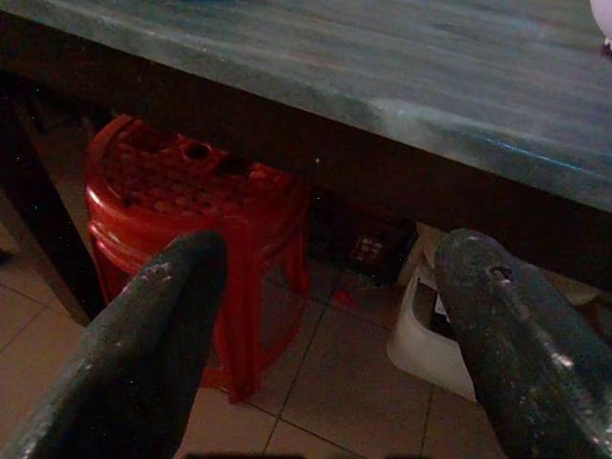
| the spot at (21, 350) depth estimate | 76.4 cm |
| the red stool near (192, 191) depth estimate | 46.6 cm |
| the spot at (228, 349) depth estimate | 60.6 cm |
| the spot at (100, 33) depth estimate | 22.1 cm |
